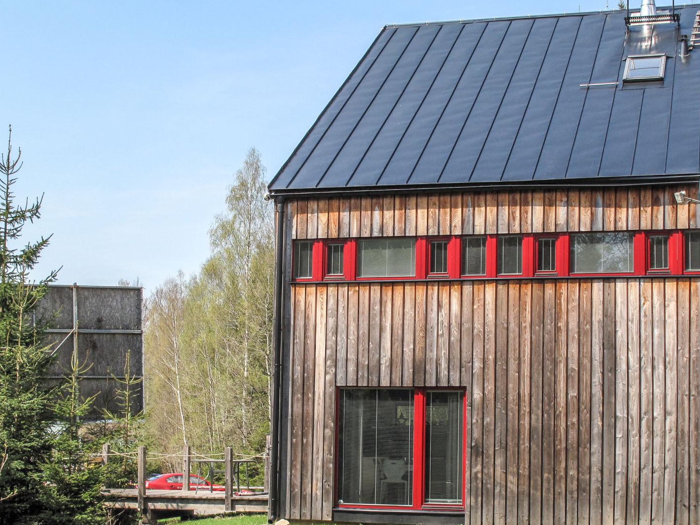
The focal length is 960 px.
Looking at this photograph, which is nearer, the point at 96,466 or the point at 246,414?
the point at 96,466

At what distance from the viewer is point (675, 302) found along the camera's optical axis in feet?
51.5

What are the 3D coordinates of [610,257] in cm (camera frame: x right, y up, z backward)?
(435, 9, -1618)

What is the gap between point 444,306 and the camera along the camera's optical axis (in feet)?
55.1

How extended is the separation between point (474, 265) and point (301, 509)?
5.33 metres

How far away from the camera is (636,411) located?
1566cm

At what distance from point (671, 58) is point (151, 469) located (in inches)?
1114

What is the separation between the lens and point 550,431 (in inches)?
631

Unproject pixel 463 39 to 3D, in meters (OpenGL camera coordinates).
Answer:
(2.57, 5.04, -22.13)

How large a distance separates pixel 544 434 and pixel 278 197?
21.0 ft

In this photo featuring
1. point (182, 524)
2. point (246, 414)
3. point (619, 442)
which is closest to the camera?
point (619, 442)

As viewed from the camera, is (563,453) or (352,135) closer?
(563,453)

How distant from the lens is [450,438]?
16.5 metres

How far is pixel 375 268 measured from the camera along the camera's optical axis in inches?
681

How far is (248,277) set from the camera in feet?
123

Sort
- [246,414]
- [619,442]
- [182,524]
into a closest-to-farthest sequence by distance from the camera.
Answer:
1. [619,442]
2. [182,524]
3. [246,414]

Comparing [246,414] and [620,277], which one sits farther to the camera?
[246,414]

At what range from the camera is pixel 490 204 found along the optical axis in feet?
55.1

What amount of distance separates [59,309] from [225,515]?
5.73 metres

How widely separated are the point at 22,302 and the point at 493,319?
30.6ft

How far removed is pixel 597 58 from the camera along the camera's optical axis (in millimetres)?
20018

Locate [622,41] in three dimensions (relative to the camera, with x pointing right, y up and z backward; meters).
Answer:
(5.69, 4.61, -20.47)

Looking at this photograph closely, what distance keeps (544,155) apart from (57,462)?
1090 cm
